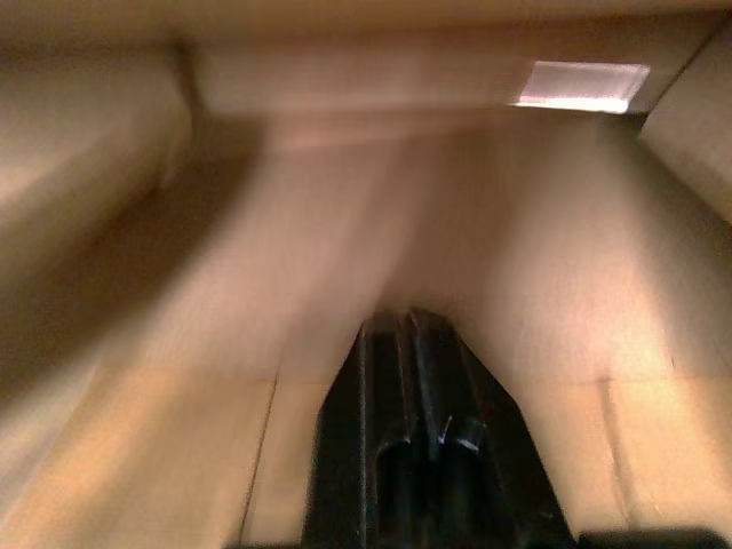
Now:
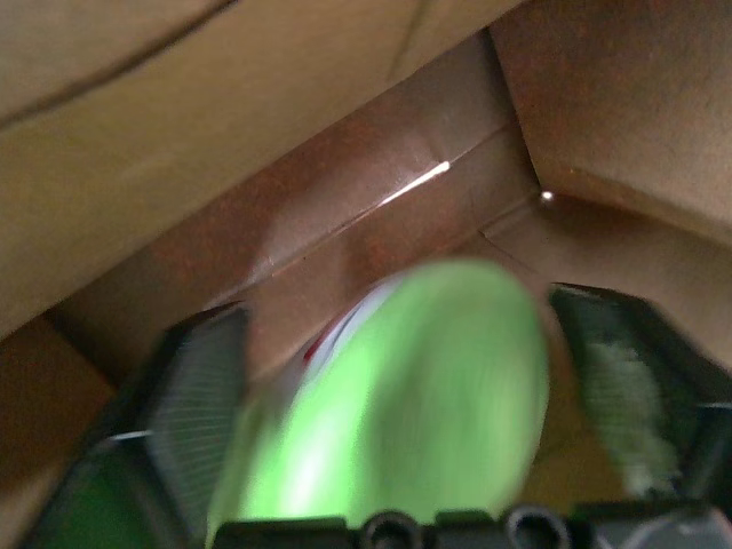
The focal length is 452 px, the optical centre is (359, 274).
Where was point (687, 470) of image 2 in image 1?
on the gripper
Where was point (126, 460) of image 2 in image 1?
on the gripper
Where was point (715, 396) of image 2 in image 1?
on the gripper
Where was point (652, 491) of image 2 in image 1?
on the gripper
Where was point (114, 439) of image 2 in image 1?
on the gripper
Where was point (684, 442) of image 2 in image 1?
on the gripper
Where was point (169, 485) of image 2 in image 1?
on the gripper
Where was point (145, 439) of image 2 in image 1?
on the gripper
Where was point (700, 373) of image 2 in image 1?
on the gripper
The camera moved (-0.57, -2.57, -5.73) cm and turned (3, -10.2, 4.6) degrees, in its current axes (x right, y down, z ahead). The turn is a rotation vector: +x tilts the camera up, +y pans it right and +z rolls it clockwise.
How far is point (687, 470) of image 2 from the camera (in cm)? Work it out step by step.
Match in image 1: it moves with the camera, so can't triangulate
Estimated depth ≈ 6.5 cm
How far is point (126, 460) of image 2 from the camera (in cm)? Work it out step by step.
Match in image 1: it moves with the camera, so can't triangulate
Estimated depth ≈ 6.1 cm
